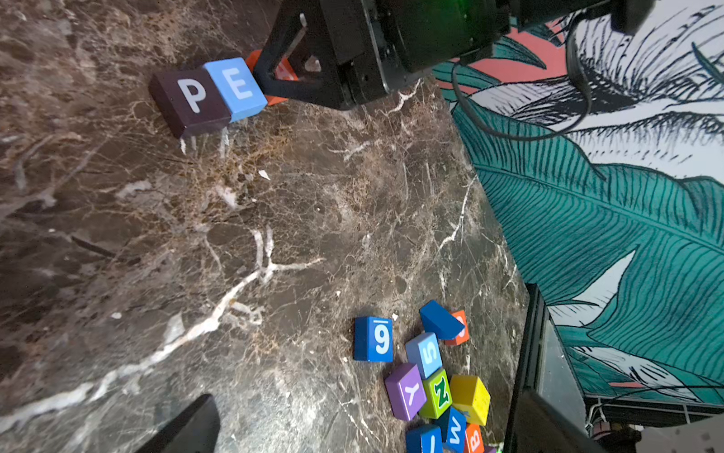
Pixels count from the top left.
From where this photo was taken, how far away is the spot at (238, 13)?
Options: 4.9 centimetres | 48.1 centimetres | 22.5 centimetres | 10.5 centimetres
22.5 centimetres
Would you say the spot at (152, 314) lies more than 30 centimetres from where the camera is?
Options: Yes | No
No
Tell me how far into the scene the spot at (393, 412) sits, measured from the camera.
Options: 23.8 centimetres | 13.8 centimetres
23.8 centimetres
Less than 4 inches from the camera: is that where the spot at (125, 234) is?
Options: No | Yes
No
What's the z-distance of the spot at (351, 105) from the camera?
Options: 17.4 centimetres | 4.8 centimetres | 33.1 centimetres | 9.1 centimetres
17.4 centimetres
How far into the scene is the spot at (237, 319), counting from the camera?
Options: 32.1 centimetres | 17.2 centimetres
17.2 centimetres
